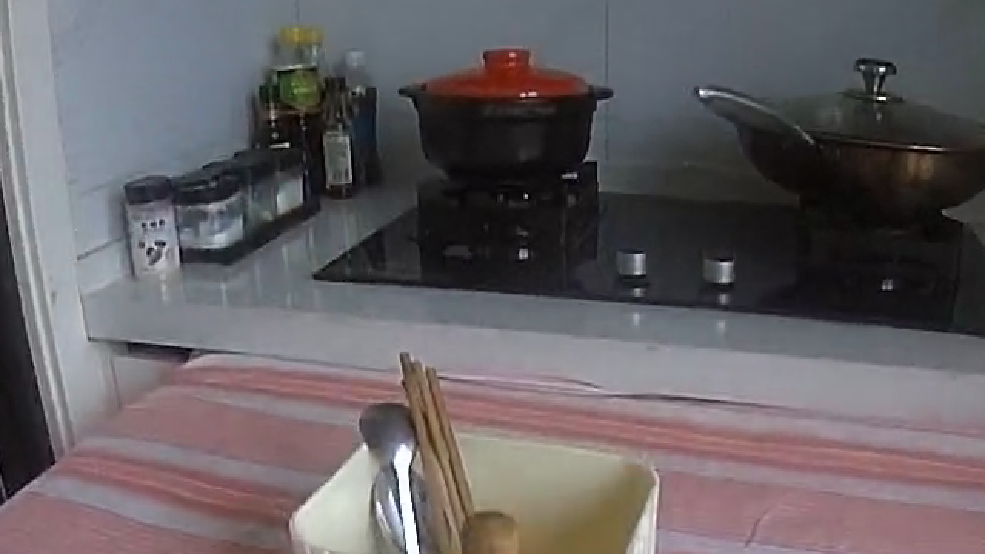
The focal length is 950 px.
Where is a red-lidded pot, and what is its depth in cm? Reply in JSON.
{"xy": [502, 122], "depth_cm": 103.0}
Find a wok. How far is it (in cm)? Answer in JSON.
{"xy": [879, 156], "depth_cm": 86.1}
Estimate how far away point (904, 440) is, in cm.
74.4
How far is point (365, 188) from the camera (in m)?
1.39
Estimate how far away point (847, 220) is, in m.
0.96
